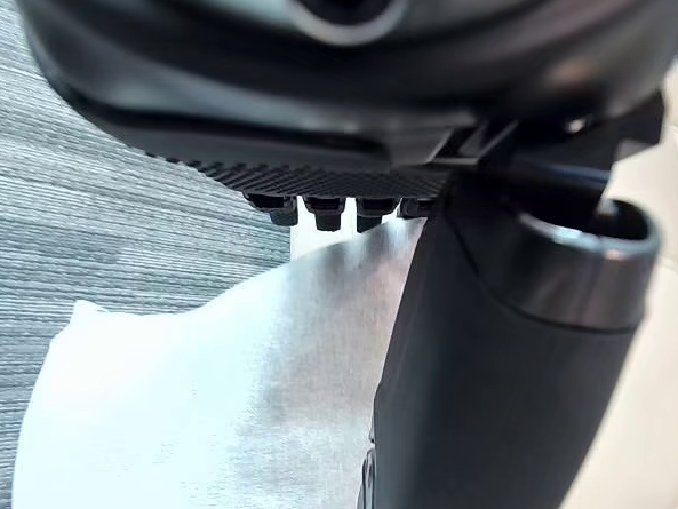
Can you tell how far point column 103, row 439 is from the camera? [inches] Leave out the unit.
5.7

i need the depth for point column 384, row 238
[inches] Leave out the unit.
5.7

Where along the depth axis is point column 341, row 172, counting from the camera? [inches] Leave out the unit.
2.6

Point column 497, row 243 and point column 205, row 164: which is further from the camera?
point column 205, row 164

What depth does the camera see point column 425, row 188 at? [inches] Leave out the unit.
2.8

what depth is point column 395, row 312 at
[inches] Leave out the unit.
5.2

